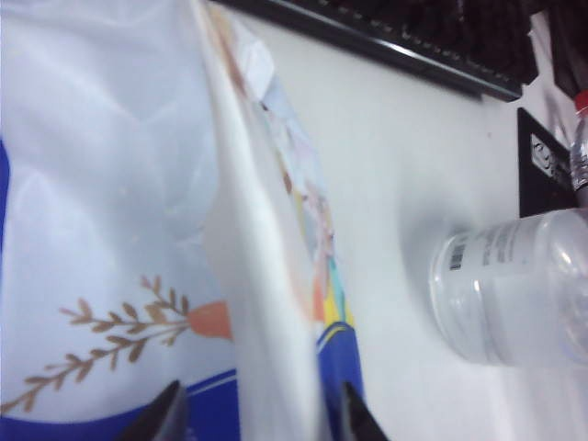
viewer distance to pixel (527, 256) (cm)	20.5
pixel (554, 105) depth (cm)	44.8
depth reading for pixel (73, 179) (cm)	14.0
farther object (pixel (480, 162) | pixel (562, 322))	pixel (480, 162)
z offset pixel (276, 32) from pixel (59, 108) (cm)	8.7
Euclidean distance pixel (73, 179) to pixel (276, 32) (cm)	14.0
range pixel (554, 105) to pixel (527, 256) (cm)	32.3
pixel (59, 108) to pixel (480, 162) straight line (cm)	28.8
